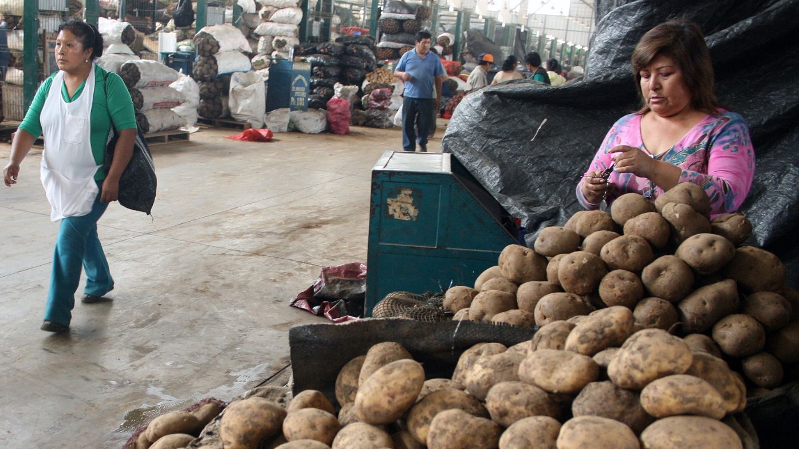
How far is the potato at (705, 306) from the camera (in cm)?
225.6
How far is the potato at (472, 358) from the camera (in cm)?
221.9
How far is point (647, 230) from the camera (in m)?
2.412
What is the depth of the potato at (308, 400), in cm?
228.5
